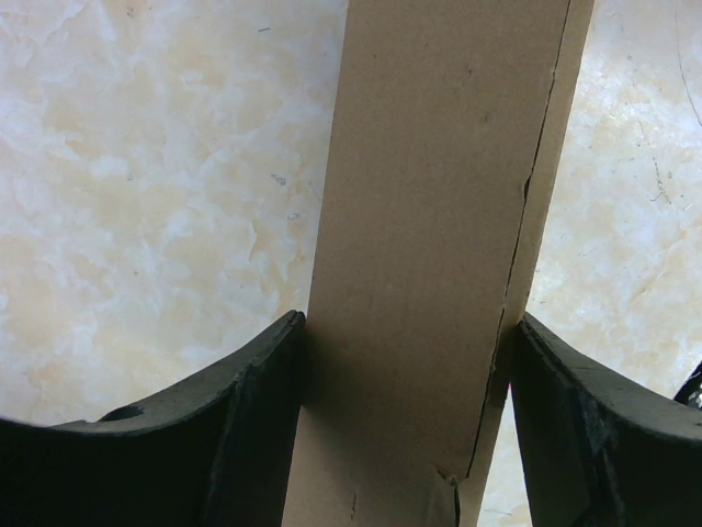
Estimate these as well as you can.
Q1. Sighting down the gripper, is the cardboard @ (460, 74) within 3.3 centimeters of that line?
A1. Nope

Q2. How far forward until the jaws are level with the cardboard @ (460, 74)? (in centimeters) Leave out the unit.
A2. 1.1

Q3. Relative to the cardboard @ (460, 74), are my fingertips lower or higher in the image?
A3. Lower

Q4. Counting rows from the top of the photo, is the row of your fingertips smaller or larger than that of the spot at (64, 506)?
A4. Smaller

